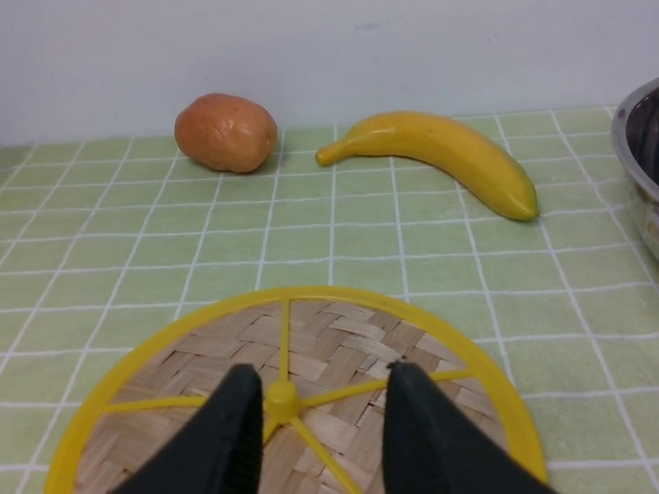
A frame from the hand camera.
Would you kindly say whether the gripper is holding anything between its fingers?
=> The gripper doesn't appear to be holding anything, as its dark fingers are open with nothing gripped between them.
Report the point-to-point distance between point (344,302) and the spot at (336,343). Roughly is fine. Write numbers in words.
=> thirty-one millimetres
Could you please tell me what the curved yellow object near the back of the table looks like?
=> It looks like a banana, possibly a toy one.
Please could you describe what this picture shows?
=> Two dark gripper fingers reach over a round, woven-looking item with a yellow rim and spokes, on a pale green tabletop with a grid of white lines, with a brown potato-like object, a yellow banana-like object and part of a dark metallic object further back.
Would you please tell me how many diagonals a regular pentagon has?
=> A regular pentagon has five diagonals.
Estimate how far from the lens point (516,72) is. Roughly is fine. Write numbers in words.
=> four hundred seventy-seven millimetres
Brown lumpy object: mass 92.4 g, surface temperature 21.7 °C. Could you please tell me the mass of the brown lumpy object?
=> The brown lumpy object has a mass of 92.4 g.
